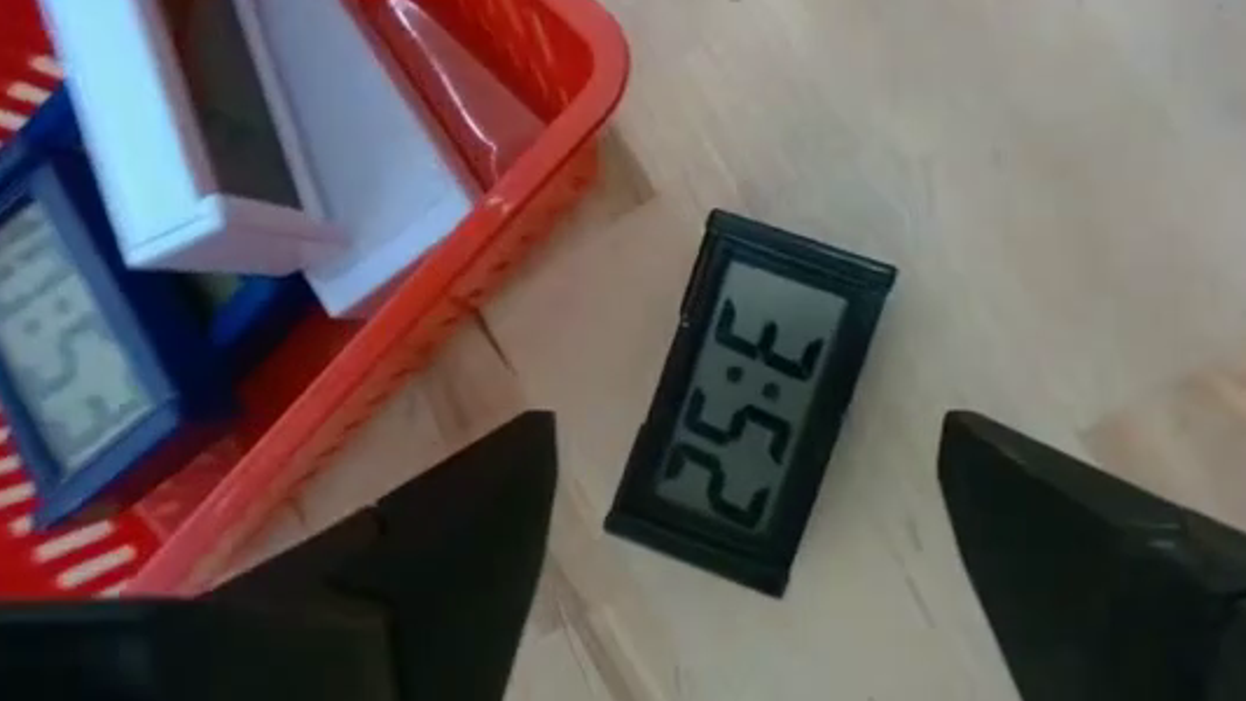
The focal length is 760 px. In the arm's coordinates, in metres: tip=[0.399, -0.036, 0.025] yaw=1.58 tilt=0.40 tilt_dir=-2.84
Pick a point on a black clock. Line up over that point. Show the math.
Black clock: at (781, 304)
Spot straight below the gripper: (762, 419)
Gap right in the picture ≈ 0.004 m
Gap up in the picture ≈ 0.020 m
Picture right, in the arm's axes = (cos(yaw), sin(yaw)) = (cos(1.58), sin(1.58)) = (-0.009, 1.000)
Picture up, in the arm's axes = (-sin(yaw), cos(yaw)) = (-1.000, -0.009)
Move = gap right · picture right + gap up · picture up = 0.004 · (-0.009, 1.000) + 0.020 · (-1.000, -0.009) = (-0.020, 0.004) m
Goal = tip + move = (0.399, -0.036) + (-0.020, 0.004) = (0.379, -0.032) m
Distance to move = √((-0.020)² + 0.004²) = 0.02040 m
Lined up before moving (within 0.02 m)? 0.02040 ≥ 0.02, so no
